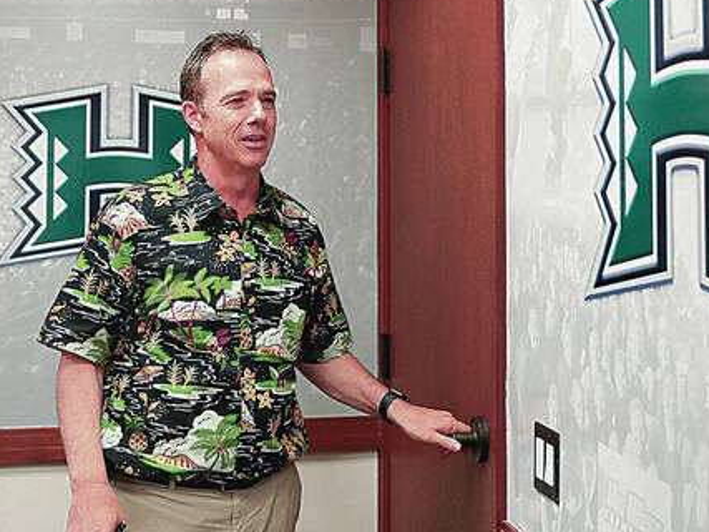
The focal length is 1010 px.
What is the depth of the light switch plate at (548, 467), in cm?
172.7
